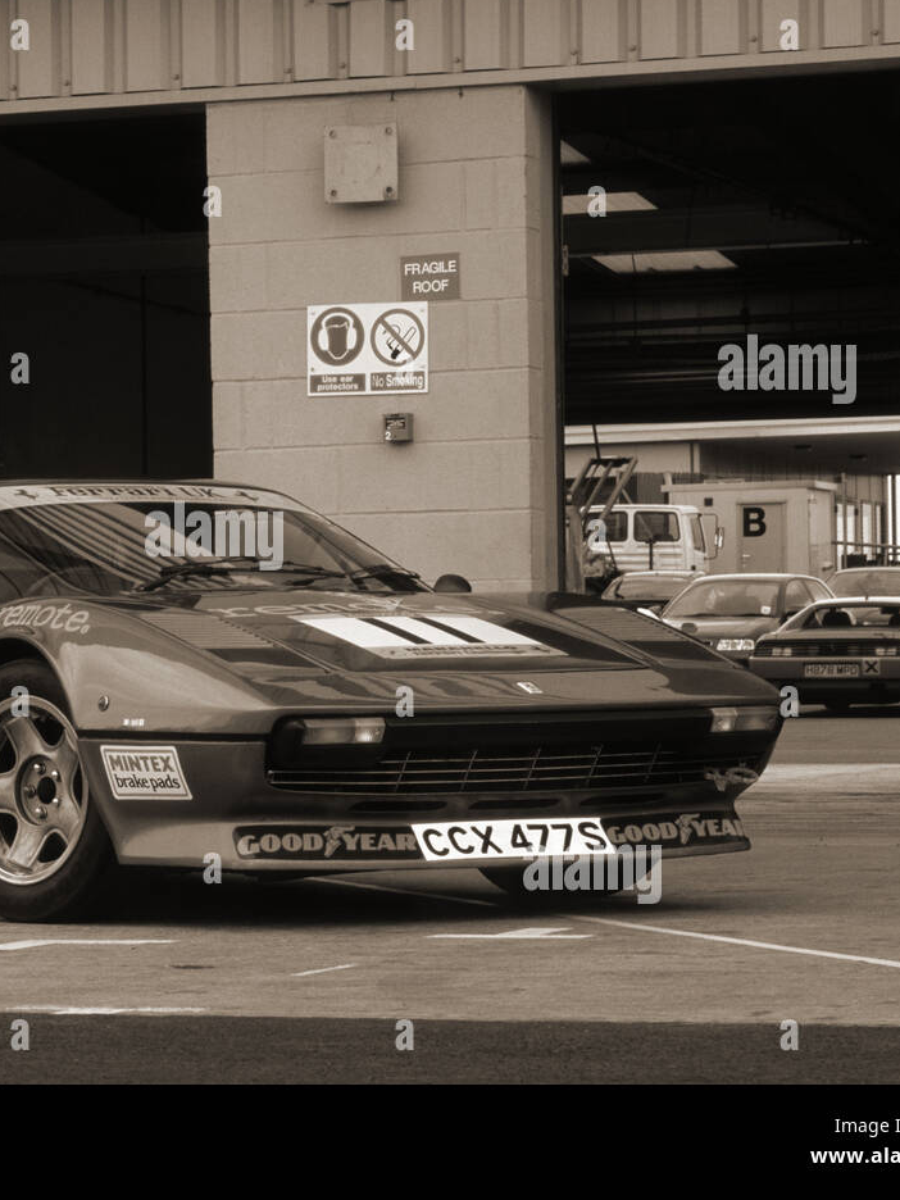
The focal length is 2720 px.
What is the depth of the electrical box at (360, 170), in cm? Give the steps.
Opposite edges: (360, 125), (360, 205)
Real size ≈ 31.8 cm
Size in pixels = 205 − 125 = 80 px
Depth = focal length × real size / size in pixels = 2720 × 31.8 / 80 = 1081.2 cm
